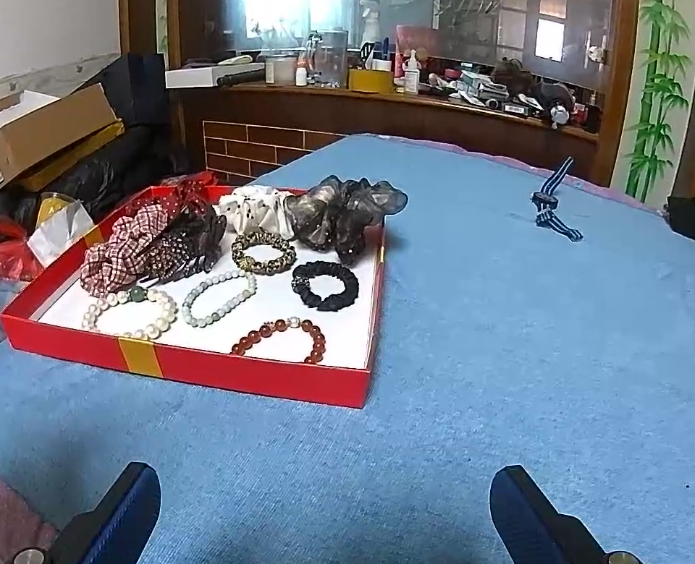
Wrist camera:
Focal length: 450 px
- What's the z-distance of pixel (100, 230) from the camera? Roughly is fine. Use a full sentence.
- Measured from the camera, pixel (100, 230) is 38 cm away.
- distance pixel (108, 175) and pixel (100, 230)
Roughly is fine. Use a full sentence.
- The distance of pixel (108, 175) from pixel (100, 230) is about 75 cm.
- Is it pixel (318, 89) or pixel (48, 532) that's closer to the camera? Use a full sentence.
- From the camera's viewpoint, the closer of pixel (318, 89) and pixel (48, 532) is pixel (48, 532).
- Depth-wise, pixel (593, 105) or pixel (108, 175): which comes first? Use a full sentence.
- The nearer to the camera, of pixel (593, 105) and pixel (108, 175), is pixel (593, 105).
